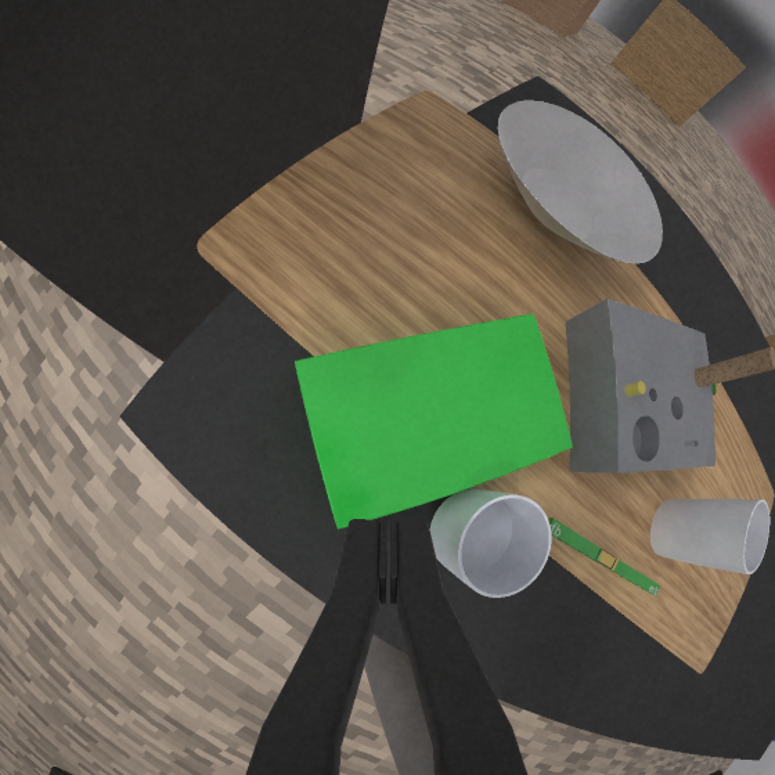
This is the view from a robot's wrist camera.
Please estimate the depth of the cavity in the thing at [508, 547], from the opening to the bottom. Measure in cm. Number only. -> 3.8
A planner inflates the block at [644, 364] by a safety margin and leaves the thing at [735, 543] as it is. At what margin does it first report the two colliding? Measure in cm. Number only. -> 2.6
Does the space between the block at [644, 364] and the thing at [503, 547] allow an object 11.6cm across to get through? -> Nope
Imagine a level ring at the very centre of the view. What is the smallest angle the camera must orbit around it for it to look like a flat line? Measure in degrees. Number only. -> 75
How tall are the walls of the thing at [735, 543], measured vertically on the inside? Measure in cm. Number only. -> 8.5
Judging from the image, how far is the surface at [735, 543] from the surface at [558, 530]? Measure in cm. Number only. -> 13.2
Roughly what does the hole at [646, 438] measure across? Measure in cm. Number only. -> 2.9
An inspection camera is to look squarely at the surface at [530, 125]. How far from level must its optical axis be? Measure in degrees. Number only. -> 42
